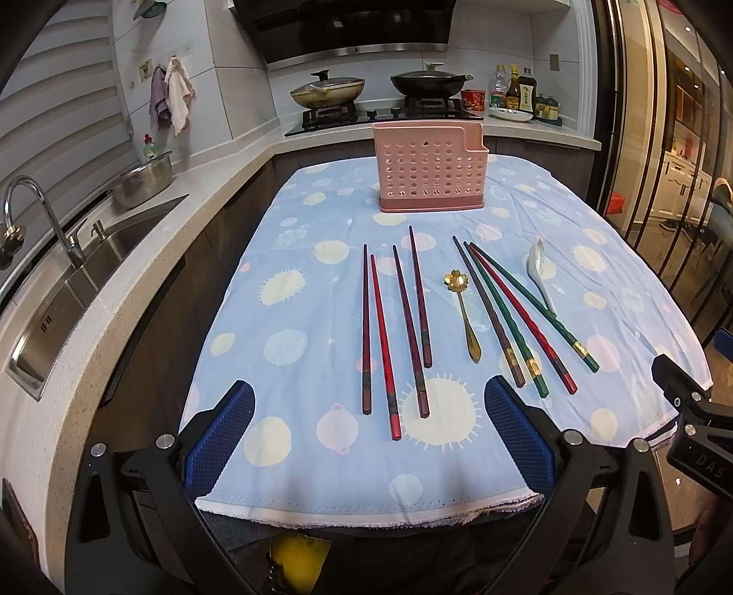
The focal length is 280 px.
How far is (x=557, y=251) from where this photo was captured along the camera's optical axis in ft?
1.134

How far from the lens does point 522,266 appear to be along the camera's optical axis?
33.0 cm

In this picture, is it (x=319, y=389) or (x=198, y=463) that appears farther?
(x=319, y=389)

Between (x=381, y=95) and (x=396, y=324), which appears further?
(x=381, y=95)

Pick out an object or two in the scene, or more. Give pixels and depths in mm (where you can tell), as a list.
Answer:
- pink perforated utensil holder [429, 174]: 410 mm
- sink [68, 293]
- white ceramic spoon [535, 272]: 311 mm
- gold flower spoon [463, 316]: 283 mm

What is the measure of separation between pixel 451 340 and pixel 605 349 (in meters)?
0.182

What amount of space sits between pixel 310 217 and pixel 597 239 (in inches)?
20.23

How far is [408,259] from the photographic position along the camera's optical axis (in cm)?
35.9

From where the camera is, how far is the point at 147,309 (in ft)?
1.069

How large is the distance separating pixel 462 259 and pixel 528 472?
0.312m

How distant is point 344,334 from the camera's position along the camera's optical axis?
0.282 meters

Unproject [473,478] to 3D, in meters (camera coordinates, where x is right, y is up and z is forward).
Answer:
(0.079, -0.134, 0.166)

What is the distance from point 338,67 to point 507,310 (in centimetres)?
143.8

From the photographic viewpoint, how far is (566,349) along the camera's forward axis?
0.760ft

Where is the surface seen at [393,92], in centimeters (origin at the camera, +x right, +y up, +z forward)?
(13.6, 105.0, 116.7)

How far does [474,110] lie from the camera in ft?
3.545

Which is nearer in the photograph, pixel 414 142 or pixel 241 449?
pixel 241 449

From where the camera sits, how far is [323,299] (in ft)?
1.060
